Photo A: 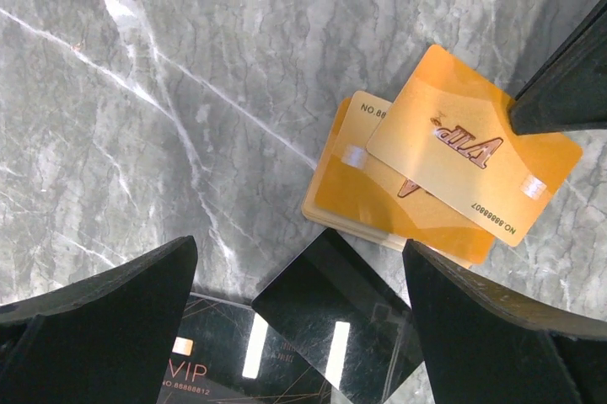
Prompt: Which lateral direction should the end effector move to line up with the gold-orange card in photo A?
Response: right

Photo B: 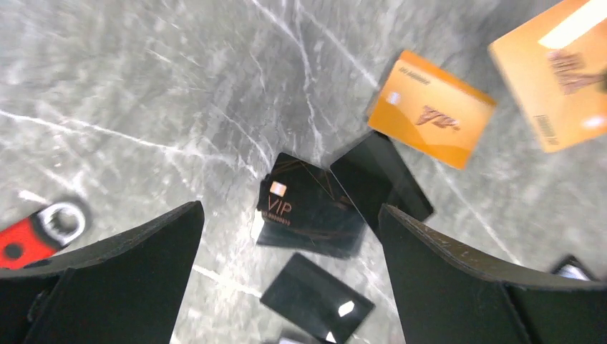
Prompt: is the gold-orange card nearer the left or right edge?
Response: right

